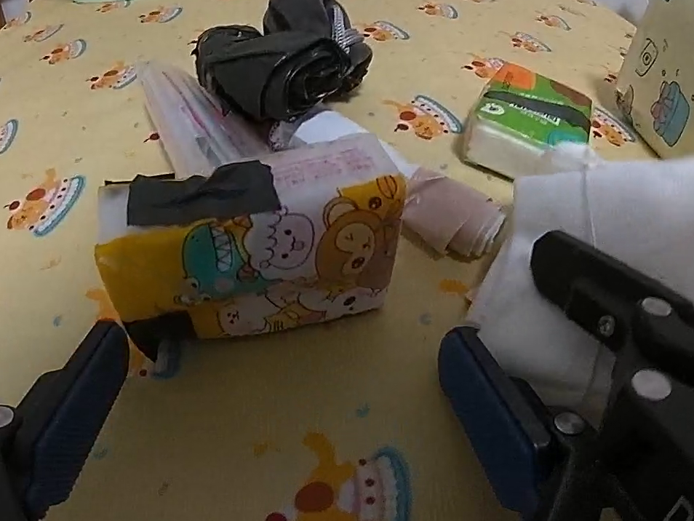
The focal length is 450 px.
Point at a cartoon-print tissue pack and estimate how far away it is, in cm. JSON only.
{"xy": [286, 240], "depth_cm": 9.7}
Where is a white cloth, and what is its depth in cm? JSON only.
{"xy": [666, 200], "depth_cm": 7.7}
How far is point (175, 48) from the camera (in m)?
0.289
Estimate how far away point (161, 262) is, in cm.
9.3
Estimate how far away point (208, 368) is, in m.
0.121
